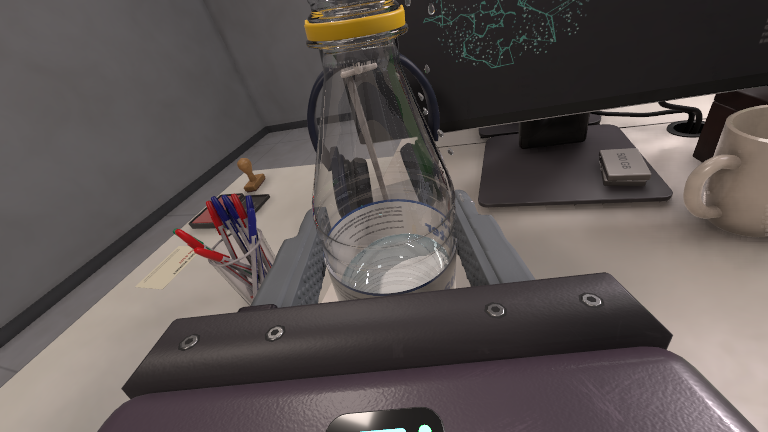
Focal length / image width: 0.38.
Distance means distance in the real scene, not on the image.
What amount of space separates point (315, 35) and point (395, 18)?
0.02m

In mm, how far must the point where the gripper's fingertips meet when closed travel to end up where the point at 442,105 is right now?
255

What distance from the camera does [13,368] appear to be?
149.1cm

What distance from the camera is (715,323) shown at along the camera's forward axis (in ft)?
0.77

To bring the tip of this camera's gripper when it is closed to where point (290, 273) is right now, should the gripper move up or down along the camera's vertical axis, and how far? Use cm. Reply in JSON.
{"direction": "down", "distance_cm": 2.1}

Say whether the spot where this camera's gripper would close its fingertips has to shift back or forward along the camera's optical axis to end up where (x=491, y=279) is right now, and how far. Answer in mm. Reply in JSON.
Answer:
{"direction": "back", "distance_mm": 68}

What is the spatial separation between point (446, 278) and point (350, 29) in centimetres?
9.8

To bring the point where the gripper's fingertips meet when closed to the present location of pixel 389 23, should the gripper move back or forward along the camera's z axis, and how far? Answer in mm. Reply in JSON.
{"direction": "back", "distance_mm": 80}

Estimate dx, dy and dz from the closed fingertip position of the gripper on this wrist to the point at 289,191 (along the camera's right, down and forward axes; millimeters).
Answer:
(-217, -55, 537)

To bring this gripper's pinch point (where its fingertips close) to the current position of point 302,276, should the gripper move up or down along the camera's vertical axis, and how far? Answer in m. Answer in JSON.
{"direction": "down", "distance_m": 0.022}

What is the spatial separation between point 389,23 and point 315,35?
2.1 cm

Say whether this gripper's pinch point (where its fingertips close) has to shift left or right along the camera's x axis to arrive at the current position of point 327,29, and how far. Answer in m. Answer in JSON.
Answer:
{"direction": "left", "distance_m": 0.017}

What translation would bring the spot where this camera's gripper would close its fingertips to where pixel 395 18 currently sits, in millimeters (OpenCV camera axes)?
(1, -54, -79)

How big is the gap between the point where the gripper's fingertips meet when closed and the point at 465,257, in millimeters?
53

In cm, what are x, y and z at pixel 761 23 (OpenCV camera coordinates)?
(33.1, -16.9, 27.0)

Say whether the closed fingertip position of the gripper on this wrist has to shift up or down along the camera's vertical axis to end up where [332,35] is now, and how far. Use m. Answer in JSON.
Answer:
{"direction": "up", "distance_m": 0.048}

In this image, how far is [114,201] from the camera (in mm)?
2149

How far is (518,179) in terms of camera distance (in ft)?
1.38

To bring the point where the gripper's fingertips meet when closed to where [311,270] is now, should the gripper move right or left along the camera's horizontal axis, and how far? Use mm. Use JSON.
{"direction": "left", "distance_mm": 31}

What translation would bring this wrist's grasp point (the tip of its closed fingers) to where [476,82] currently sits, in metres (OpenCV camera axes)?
(0.103, -0.151, 0.184)
